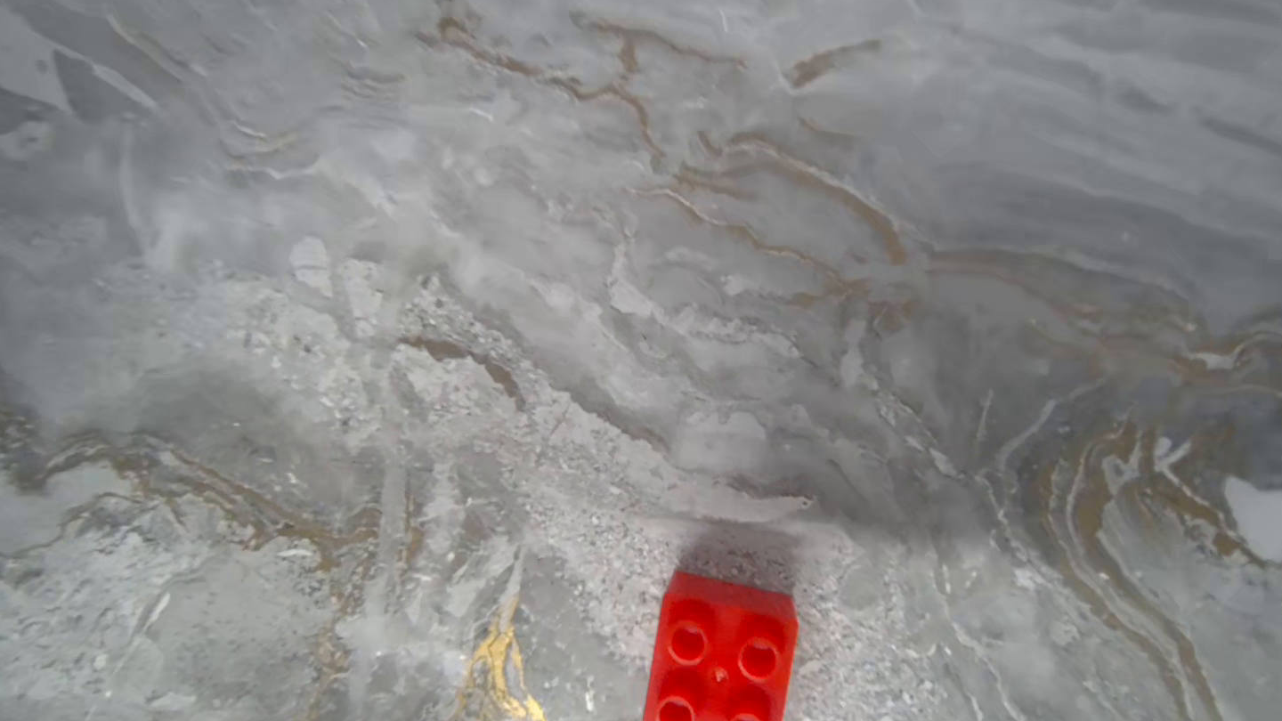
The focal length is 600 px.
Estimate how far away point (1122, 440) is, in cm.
14.7
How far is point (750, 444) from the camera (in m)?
0.157
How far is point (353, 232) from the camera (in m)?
0.167
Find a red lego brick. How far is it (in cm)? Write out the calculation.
Location: (726, 627)
Edges: (651, 672), (786, 696)
Size in pixels = √((786 − 651)² + (696 − 672)²) = 137 px
Actual size ≈ 3.2 cm
Distance from the camera = focal length × actual size / size in pixels = 600 × 3.2 / 137 = 14.0 cm
